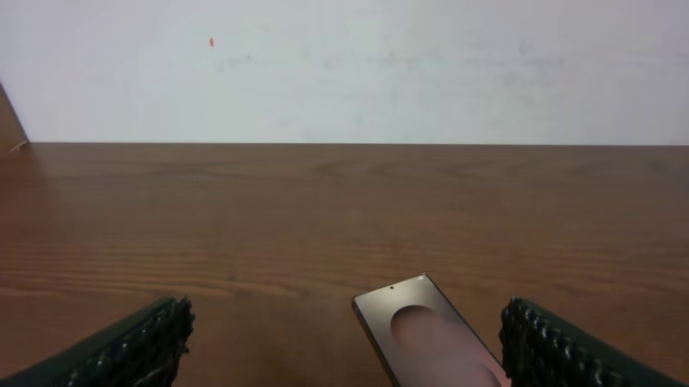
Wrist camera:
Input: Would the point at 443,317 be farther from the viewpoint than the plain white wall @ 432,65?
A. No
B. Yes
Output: A
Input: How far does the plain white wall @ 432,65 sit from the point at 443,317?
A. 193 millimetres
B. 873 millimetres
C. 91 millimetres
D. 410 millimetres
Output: D
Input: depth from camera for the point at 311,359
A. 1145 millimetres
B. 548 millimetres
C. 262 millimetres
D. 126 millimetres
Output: C
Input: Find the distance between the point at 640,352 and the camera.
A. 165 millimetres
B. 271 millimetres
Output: B
